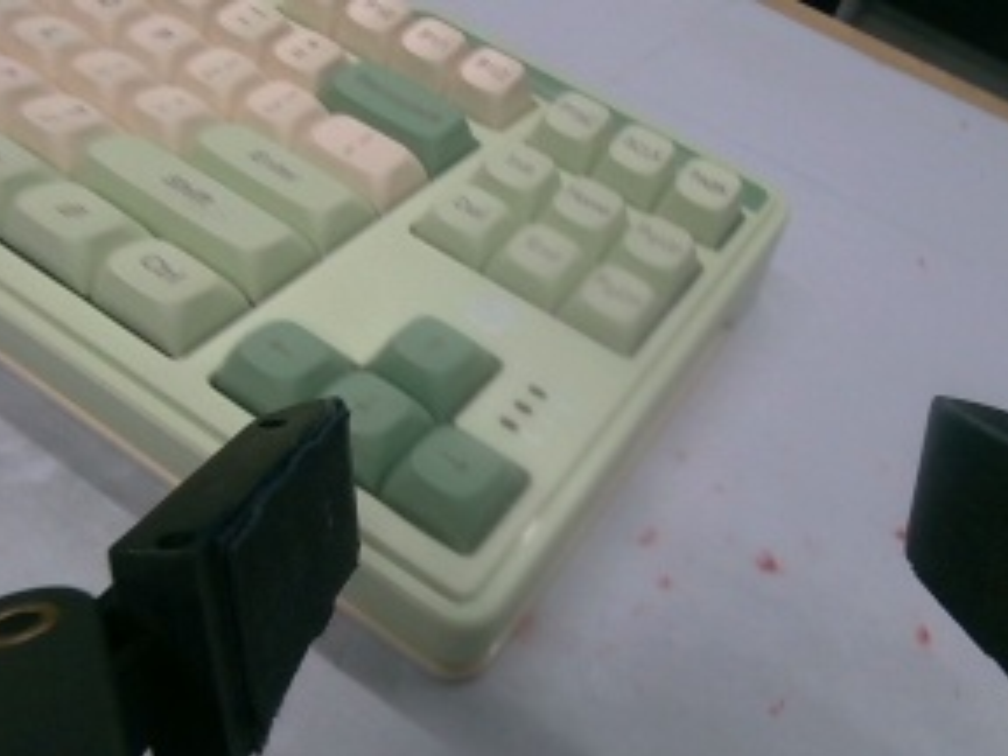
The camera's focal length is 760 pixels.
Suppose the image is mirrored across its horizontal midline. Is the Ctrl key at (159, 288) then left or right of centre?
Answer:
Left.
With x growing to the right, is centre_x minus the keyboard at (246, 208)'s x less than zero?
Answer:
No.
